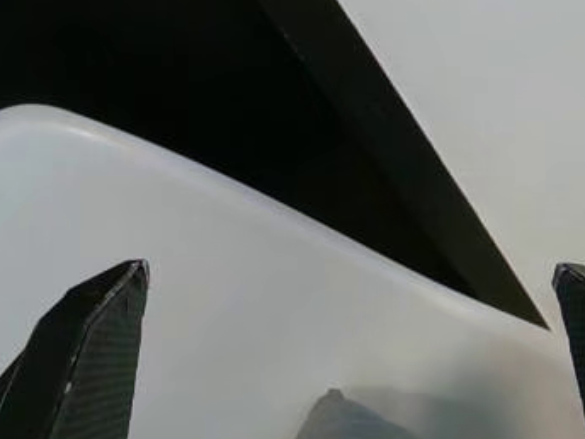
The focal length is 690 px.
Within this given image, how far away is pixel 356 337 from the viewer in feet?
1.56

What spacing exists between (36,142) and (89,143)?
0.095 ft

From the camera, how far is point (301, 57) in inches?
14.83

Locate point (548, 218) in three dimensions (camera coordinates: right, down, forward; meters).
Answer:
(0.188, -0.001, 0.507)

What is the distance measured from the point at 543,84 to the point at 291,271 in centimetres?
20.3

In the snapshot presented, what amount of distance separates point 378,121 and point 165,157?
13.0 centimetres

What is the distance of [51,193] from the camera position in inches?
15.68

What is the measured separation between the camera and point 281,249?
45.2 cm

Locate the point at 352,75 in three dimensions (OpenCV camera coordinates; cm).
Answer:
(3.4, -8.2, 39.5)

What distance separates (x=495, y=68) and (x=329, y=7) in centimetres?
12.1

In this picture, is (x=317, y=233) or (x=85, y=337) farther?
(x=317, y=233)

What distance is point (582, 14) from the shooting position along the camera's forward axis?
414mm

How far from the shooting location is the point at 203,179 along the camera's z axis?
0.43 metres

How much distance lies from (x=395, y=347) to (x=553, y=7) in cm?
24.1

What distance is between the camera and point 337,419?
472mm

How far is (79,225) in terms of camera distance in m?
0.41

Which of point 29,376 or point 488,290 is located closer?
point 29,376

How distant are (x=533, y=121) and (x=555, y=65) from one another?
40mm

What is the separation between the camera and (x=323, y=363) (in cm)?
47.5

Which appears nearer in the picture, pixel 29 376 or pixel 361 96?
pixel 29 376

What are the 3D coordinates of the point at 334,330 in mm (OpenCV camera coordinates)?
(28, 76, 473)
